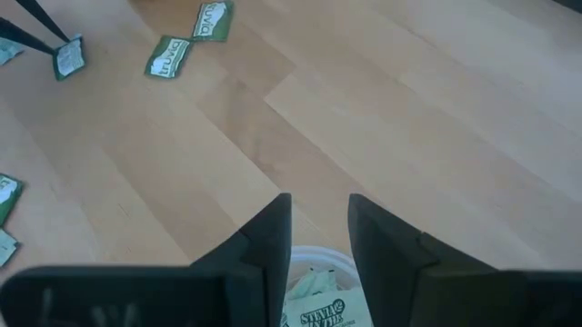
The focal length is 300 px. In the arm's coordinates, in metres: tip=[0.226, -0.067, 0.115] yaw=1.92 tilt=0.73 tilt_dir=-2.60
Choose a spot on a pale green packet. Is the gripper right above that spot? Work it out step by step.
Pale green packet: at (215, 14)
Where the gripper would land: (332, 243)
Error right in the image ≈ -0.111 m
Error up in the image ≈ 0.234 m
Image right, in the arm's axes = (cos(yaw), sin(yaw)) = (cos(1.92), sin(1.92)) = (-0.342, 0.940)
Image up, in the arm's axes = (-sin(yaw), cos(yaw)) = (-0.940, -0.342)
Move = error right × image right + error up × image up = -0.111 × (-0.342, 0.940) + 0.234 × (-0.940, -0.342) = (-0.182, -0.184) m
Target = tip + move = (0.226, -0.067) + (-0.182, -0.184) = (0.044, -0.251) m
Distance to move = √((-0.182)² + (-0.184)²) = 0.259 m
Lined up (within 0.02 m)? 0.259 ≥ 0.02, so no
